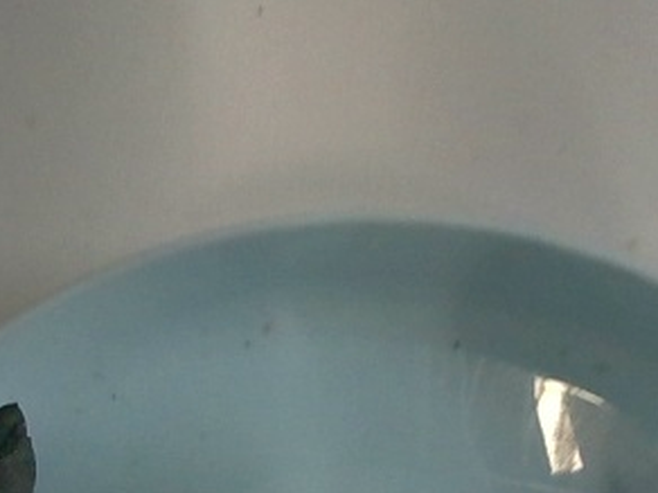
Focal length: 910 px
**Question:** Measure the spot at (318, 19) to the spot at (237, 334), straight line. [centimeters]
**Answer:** Approximately 6.3cm

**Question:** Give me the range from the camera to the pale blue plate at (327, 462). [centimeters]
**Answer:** Approximately 13.8cm

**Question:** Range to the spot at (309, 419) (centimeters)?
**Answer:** Approximately 13.9cm

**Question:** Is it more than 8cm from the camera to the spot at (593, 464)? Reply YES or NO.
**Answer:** YES

